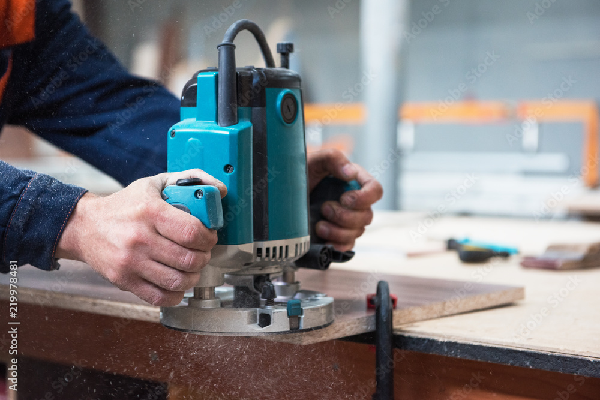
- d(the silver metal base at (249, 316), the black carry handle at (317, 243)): 25cm
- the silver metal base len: 16cm
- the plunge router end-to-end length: 30cm
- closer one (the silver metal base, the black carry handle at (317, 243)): the silver metal base
